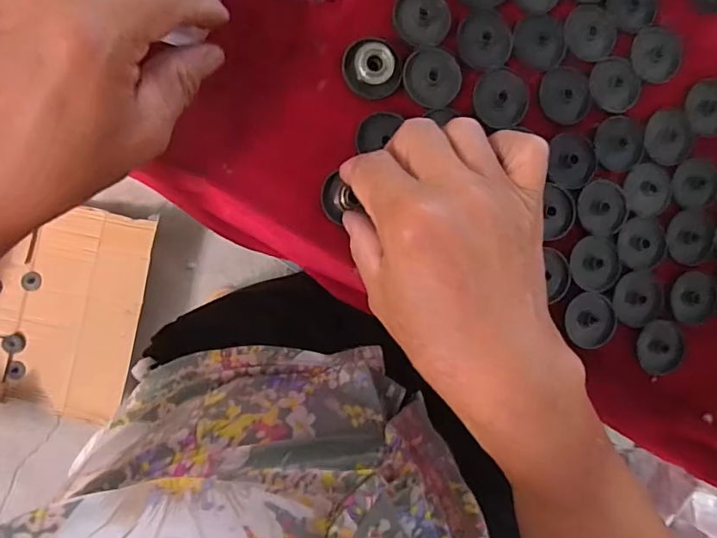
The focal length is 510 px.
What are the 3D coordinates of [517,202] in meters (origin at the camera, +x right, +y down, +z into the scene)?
(0.069, -0.029, 0.222)

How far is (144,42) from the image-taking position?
200mm

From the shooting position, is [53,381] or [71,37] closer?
[71,37]

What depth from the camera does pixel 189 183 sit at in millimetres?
290

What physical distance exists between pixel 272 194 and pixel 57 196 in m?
0.105

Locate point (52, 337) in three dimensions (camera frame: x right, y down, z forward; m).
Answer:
(-0.525, 0.118, 0.871)

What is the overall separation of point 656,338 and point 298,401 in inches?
9.20

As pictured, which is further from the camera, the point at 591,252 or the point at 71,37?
the point at 591,252

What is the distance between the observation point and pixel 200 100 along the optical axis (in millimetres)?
268

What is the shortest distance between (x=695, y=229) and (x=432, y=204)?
214 millimetres

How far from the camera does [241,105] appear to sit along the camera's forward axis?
270mm

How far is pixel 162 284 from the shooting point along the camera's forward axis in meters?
0.910

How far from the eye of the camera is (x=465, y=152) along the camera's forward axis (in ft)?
0.750

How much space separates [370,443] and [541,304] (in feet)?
0.564

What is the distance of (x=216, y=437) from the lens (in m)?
0.321

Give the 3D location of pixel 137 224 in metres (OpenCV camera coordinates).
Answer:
(-0.365, -0.072, 0.842)

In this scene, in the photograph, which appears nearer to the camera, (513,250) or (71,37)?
(71,37)

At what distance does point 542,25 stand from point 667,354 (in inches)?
8.42

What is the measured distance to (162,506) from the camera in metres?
0.230

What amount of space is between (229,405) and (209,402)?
0.71 inches

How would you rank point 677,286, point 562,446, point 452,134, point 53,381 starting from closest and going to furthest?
1. point 562,446
2. point 452,134
3. point 677,286
4. point 53,381

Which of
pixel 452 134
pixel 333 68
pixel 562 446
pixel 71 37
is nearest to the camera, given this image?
pixel 71 37

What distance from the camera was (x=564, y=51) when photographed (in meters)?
0.306
